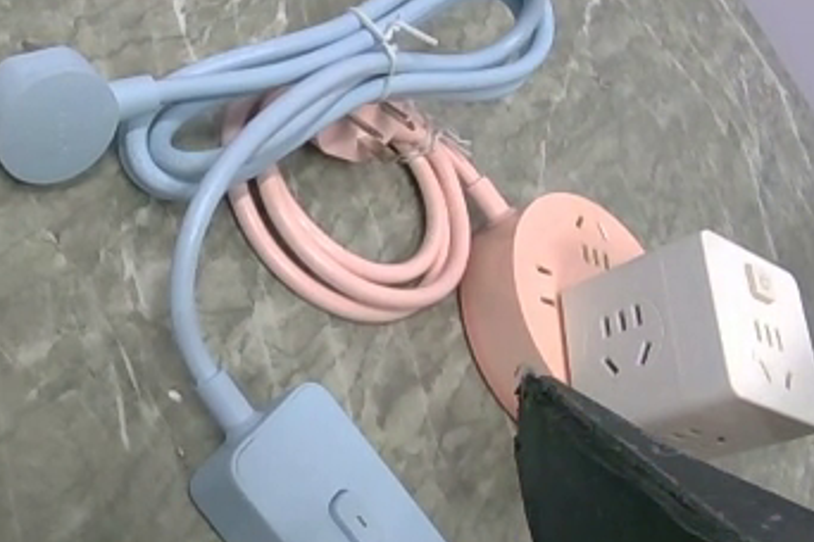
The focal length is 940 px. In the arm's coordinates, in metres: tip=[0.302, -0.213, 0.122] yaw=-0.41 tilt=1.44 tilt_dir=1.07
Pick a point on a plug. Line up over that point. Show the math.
Plug: pixel (691, 343)
Going straight down, the gripper lands at: (12, 533)
Offset right in the picture ≈ 0.179 m
Offset up in the picture ≈ 0.071 m
Picture right, in the arm's axes = (cos(yaw), sin(yaw)) = (cos(-0.41), sin(-0.41)) = (0.917, -0.399)
Picture up, in the arm's axes = (-sin(yaw), cos(yaw)) = (0.399, 0.917)
Move = offset right * picture right + offset up * picture up = 0.179 * (0.917, -0.399) + 0.071 * (0.399, 0.917) = (0.192, -0.006) m
Target = tip + move = (0.302, -0.213) + (0.192, -0.006) = (0.494, -0.219) m
Distance to move = sqrt(0.192^2 + (-0.006)^2) = 0.192 m
Lined up already (within 0.02 m)? 0.192 >= 0.02, so no
